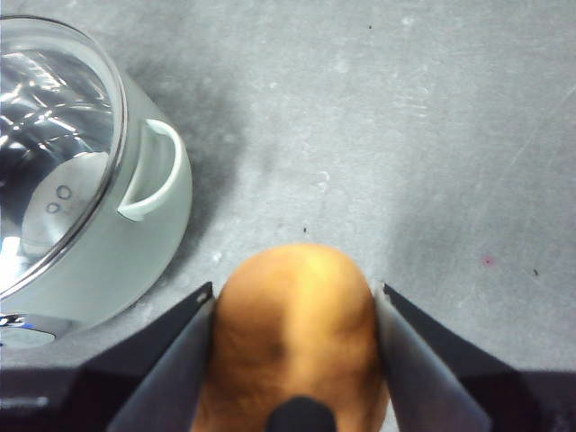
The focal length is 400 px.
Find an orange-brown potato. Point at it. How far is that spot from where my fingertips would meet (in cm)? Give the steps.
Where the fingertips would meet: pixel (294, 293), depth ≈ 13.4 cm
Orange-brown potato: pixel (294, 330), depth ≈ 9.9 cm
Ahead = object depth - fingertip depth = 9.9 - 13.4 = -3.5 cm
Right of the fingertips ≈ 0.0 cm
Down from the fingertips ≈ 0.2 cm
Distance = √(ahead² + right² + down²) = √((-3.5)² + 0.0² + 0.2²) = 3.5 cm
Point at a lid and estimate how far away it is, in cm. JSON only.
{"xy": [60, 87], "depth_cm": 35.8}
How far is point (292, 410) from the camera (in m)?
0.086
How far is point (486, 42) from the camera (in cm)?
41.4
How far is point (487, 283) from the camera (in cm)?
33.7
